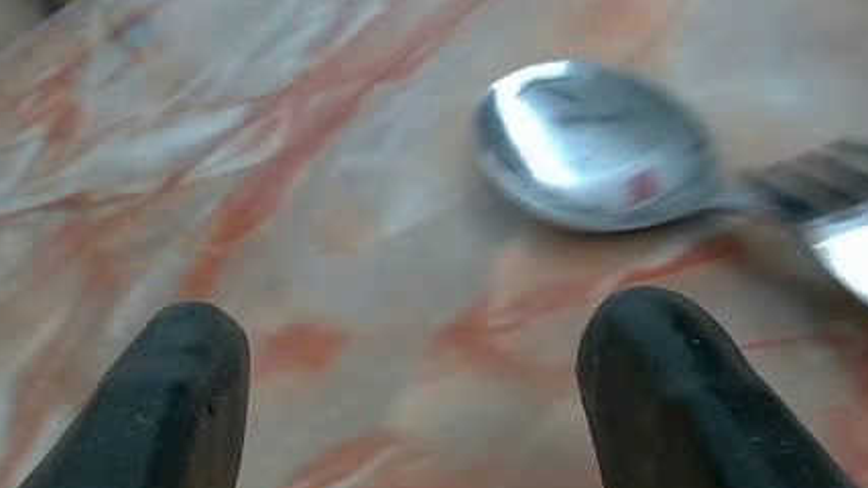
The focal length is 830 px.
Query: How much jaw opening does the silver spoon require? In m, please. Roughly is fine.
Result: 0.05 m wide.
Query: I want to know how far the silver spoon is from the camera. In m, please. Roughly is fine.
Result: About 0.17 m from the camera.
